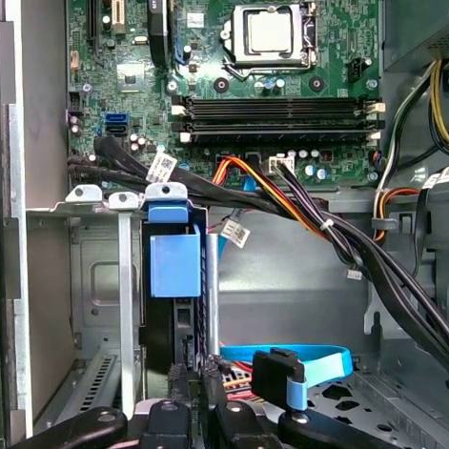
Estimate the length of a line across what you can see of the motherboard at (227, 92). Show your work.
Real span ≈ 24.2 cm
Edges: (69, 92), (377, 92)
Span in the image = 377 - 69 = 308 px
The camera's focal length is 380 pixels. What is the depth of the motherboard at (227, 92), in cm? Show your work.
Distance = focal length * real span / span in the image = 380 * 24.2 / 308 = 29.9 cm
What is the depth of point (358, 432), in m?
0.10
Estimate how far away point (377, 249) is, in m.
0.23
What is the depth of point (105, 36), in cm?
29.4
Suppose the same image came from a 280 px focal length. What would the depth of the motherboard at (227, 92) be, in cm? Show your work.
Distance = focal length * real span / span in the image = 280 * 24.2 / 308 = 22.0 cm
